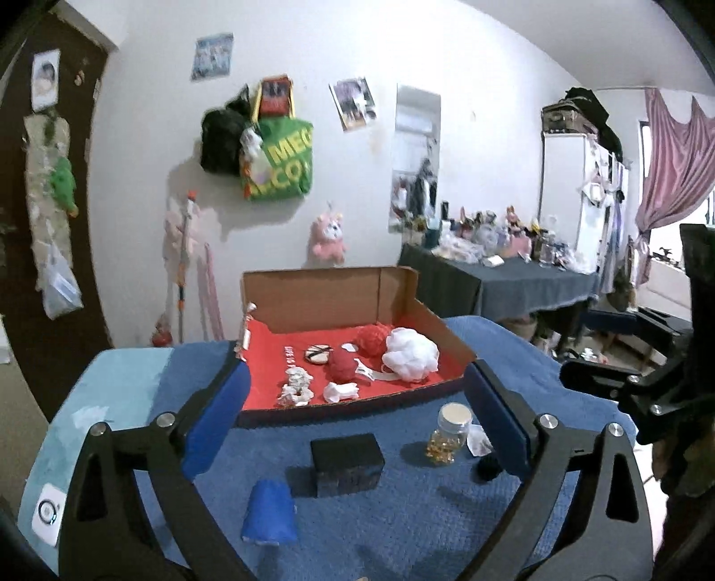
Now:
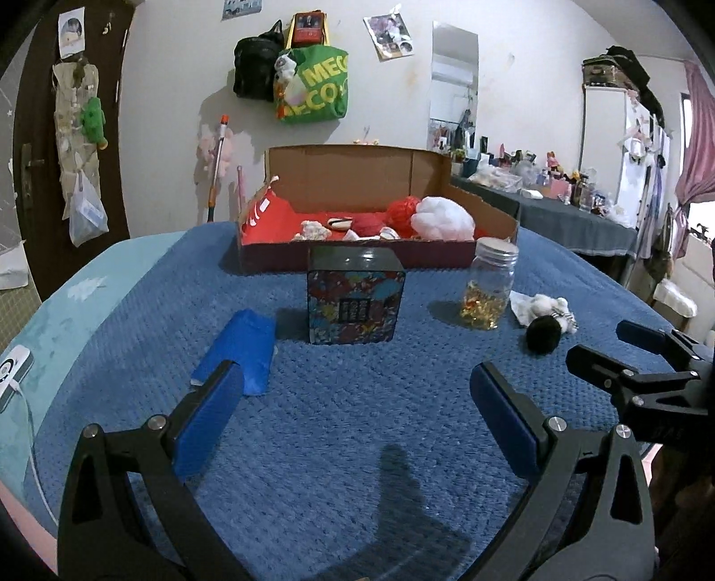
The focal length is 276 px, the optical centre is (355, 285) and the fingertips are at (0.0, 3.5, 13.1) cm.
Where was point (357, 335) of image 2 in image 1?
[351, 490]
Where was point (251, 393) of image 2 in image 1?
[289, 540]
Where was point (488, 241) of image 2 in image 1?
[448, 412]
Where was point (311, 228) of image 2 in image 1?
[296, 378]
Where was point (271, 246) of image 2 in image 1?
[267, 411]
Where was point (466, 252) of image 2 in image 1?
[431, 391]
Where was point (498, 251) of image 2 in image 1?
[456, 425]
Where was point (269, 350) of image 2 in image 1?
[292, 510]
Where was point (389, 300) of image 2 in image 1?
[373, 473]
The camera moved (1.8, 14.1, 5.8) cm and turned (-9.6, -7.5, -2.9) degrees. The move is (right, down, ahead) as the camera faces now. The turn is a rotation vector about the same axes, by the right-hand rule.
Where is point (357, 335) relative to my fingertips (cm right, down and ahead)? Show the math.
Match in image 1: (351, 490)
Lens distortion: too large to triangulate
Depth ≈ 21.3 cm
Right of the camera = (x - centre x) * depth / focal length = (357 - 355) * 21.3 / 276 = 0.2 cm
Down from the camera = (y - centre y) * depth / focal length = (335 - 285) * 21.3 / 276 = 3.9 cm
From the fingertips = (right, down, depth) - fingertips = (0.2, 3.9, 21.3) - (0.0, 3.5, 13.1) = (0.2, 0.4, 8.2) cm
Between the fingers? no
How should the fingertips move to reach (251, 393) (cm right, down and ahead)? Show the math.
Match in image 1: (289, 540)
Lens distortion: too large to triangulate
Depth ≈ 15.8 cm
Right of the camera ≈ -6.6 cm
Down from the camera ≈ 6.9 cm
From the fingertips = (right, down, depth) - fingertips = (-6.6, 6.9, 15.8) - (0.0, 3.5, 13.1) = (-6.6, 3.4, 2.7) cm
Between the fingers? no
